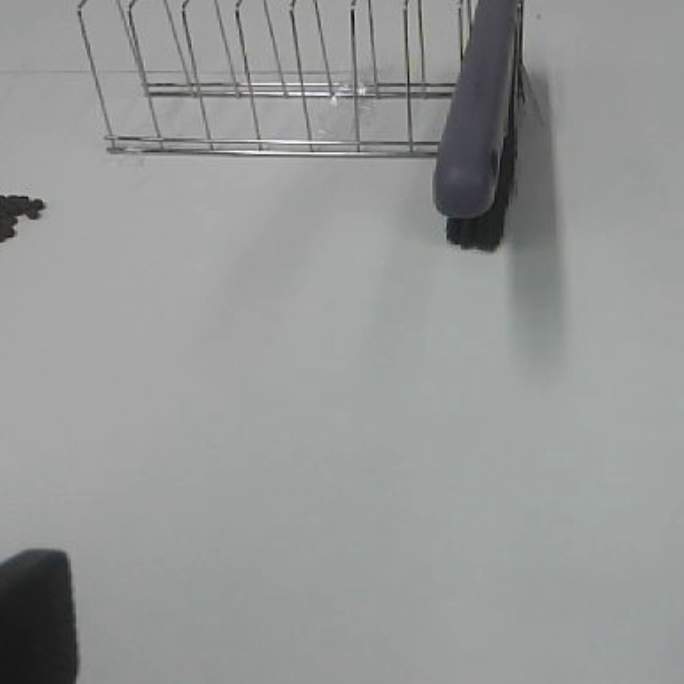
From the wrist camera view, how far is the brush located at [479, 117] from the fingertips, in millimeters?

352 mm

